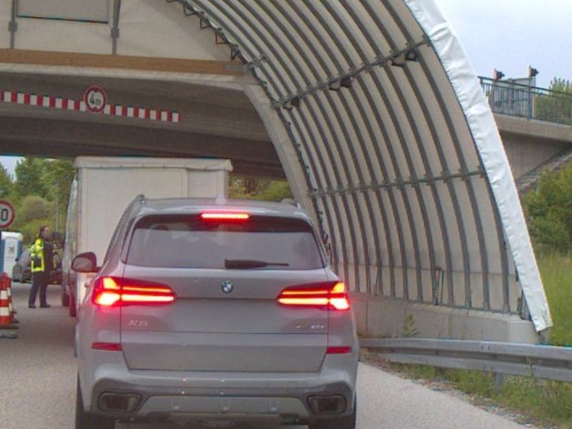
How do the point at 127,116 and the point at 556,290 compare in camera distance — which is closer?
the point at 556,290

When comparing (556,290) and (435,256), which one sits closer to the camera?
(556,290)

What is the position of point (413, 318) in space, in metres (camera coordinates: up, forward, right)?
(-1.52, 21.44, 1.95)

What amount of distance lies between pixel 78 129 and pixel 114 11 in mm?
19276

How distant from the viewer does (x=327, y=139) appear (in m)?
25.2

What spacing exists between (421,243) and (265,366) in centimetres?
1295

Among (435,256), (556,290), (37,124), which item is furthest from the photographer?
(37,124)

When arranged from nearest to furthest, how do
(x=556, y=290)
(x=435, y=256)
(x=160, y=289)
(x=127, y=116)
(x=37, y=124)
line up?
(x=160, y=289) → (x=556, y=290) → (x=435, y=256) → (x=127, y=116) → (x=37, y=124)

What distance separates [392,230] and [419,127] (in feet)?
10.6

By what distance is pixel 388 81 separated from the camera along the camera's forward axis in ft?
68.3

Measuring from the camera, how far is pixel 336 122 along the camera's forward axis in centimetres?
2433

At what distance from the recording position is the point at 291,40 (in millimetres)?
23563

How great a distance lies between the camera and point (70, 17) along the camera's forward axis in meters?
26.5

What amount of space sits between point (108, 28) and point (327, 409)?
18.1m

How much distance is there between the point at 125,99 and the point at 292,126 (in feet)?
47.1

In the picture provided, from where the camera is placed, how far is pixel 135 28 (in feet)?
87.7

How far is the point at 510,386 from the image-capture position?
14.5m

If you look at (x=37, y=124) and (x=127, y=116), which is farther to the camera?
(x=37, y=124)

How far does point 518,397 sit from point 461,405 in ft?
3.48

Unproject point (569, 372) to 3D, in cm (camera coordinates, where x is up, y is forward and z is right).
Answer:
(-135, 1253, 252)

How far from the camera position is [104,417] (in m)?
9.57

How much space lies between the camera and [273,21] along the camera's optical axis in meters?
23.8

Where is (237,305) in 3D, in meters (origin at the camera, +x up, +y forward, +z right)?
(-0.57, 9.21, -0.32)
